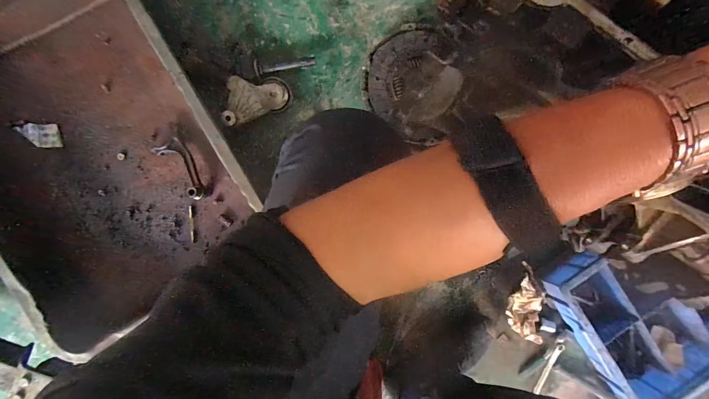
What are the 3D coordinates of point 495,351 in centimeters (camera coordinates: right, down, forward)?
(29.8, 32.2, 65.9)

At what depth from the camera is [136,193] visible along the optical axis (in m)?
0.65

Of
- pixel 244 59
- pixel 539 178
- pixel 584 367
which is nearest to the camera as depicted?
pixel 539 178

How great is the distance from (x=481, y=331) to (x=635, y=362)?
31.0 cm

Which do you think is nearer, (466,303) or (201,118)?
(201,118)

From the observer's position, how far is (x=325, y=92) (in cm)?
65.6

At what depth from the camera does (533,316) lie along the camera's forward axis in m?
0.66

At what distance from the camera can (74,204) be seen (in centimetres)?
58.8

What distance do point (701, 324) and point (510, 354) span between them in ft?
1.24

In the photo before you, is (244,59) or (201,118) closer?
(201,118)

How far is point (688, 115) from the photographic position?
103 millimetres

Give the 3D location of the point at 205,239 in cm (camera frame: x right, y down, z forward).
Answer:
(-32.1, 8.5, 66.7)

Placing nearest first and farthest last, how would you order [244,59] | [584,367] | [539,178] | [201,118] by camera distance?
[539,178] < [201,118] < [244,59] < [584,367]

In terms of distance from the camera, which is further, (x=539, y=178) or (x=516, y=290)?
(x=516, y=290)

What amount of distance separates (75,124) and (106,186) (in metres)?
0.13

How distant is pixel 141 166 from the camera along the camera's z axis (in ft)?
2.10

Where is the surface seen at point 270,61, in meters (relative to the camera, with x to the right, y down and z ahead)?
(-0.172, -0.281, 0.631)

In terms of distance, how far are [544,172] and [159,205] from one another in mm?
735

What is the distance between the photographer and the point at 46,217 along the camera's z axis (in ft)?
1.78

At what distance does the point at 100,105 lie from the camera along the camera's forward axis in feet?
2.07

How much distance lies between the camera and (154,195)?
2.168ft

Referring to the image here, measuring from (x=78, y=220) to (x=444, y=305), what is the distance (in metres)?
0.76

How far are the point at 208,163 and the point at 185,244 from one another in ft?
0.60
